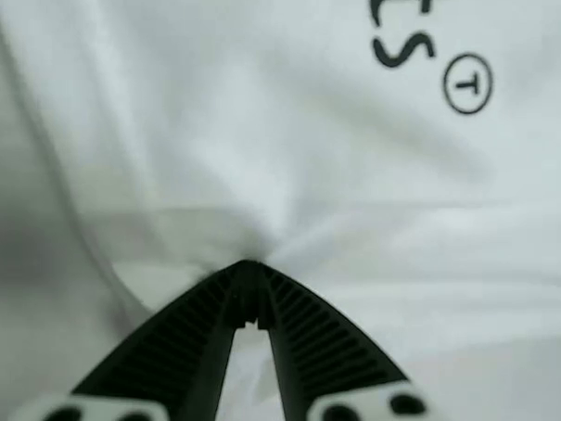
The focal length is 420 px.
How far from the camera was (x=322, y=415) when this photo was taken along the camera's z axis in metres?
0.07

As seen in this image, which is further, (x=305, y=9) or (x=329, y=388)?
(x=305, y=9)

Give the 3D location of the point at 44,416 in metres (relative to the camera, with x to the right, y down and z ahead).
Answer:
(-0.040, 0.035, 0.071)

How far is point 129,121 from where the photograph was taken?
0.13 m

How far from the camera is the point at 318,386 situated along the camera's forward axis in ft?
0.28

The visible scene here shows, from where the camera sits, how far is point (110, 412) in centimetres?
7.3

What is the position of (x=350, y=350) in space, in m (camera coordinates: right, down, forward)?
(0.016, 0.031, 0.096)

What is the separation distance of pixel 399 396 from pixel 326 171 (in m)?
0.08

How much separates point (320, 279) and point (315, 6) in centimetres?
9.7

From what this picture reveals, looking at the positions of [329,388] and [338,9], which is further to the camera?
[338,9]

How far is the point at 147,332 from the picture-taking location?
98 mm

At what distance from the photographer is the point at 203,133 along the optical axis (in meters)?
0.14

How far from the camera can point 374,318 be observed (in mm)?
180

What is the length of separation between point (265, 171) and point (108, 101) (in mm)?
54

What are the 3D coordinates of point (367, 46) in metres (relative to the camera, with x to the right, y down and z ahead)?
(0.026, -0.050, 0.129)

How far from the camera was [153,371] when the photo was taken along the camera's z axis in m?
0.09

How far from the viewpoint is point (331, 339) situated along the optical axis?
0.325 feet

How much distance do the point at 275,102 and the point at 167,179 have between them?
1.73 inches

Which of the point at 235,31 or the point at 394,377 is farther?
the point at 235,31

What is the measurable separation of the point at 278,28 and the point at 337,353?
9.1cm

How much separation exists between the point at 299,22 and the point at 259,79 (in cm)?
2.0
